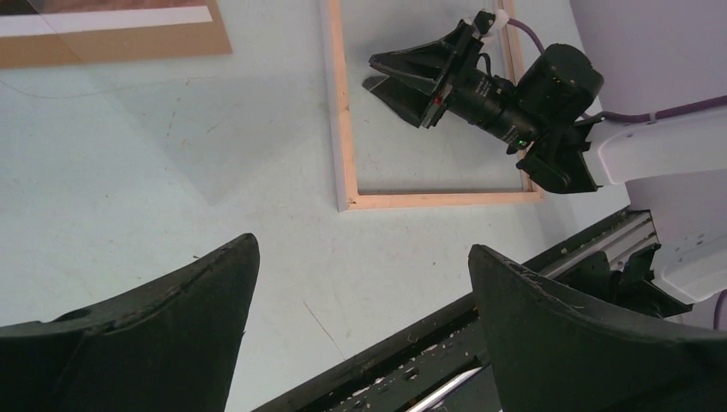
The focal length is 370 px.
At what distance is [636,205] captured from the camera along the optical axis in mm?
759

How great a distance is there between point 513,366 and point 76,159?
0.343m

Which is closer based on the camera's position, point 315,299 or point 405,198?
point 315,299

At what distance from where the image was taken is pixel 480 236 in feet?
1.646

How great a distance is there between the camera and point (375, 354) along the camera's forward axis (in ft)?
1.307

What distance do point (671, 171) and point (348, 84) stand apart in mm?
341

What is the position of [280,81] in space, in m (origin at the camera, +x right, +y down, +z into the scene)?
(-0.090, -0.133, 0.390)

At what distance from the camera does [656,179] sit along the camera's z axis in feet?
2.368

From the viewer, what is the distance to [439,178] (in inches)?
18.94

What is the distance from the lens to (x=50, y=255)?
0.276 m

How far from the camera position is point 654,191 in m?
0.730

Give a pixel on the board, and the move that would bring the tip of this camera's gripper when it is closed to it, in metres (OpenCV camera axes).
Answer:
(129, 45), offset (-0.206, -0.160, 0.170)

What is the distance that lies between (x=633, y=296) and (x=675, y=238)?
364 millimetres

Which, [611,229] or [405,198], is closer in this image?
[405,198]

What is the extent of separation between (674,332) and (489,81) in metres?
0.396

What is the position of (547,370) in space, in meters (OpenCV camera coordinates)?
(0.041, 0.037, 0.083)

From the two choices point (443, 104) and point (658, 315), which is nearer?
point (443, 104)

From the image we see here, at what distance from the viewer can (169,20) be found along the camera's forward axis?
339mm
